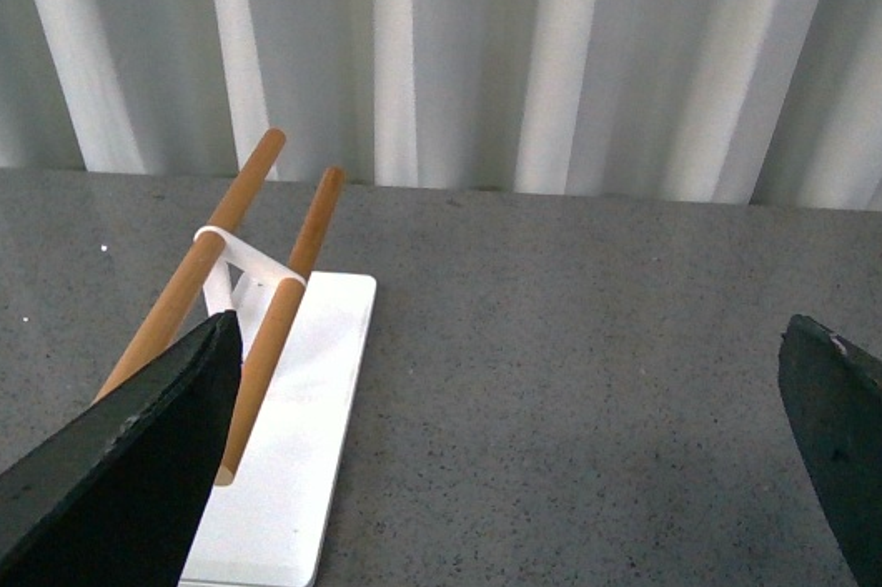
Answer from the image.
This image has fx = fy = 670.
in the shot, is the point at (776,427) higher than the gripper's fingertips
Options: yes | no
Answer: no
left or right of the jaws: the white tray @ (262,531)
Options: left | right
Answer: left
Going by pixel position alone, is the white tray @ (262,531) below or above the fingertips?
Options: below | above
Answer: below
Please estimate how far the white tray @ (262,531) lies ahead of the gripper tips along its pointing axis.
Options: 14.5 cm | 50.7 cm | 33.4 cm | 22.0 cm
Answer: 14.5 cm
